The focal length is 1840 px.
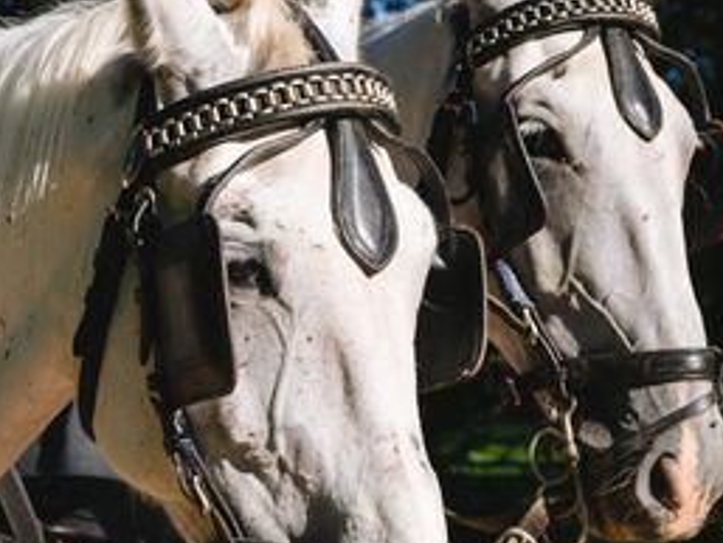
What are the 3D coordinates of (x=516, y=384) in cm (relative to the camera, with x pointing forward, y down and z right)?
(341, 21, 28)

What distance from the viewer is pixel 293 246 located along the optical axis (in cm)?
204

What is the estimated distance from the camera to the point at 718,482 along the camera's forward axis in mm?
3250

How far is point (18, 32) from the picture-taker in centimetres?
241

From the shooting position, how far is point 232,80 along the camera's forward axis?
214cm

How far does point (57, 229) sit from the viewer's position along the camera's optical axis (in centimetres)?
224

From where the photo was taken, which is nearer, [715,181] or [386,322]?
[386,322]

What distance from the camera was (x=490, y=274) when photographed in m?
3.32

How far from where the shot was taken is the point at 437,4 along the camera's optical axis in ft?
12.1

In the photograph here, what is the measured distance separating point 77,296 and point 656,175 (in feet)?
4.87

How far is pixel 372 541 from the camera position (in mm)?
1986

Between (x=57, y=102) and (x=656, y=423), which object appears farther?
(x=656, y=423)

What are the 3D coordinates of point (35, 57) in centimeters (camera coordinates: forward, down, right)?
(231, -27, -41)

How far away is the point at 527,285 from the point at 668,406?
337 millimetres

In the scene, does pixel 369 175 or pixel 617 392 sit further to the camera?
pixel 617 392

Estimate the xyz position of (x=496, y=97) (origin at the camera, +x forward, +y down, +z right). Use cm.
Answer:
(342, -32, 25)

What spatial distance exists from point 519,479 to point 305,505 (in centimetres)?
1124

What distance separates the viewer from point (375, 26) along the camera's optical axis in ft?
12.7

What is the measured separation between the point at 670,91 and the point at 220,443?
74.2 inches

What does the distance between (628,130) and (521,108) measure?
0.65 feet

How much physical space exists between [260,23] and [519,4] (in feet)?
4.39
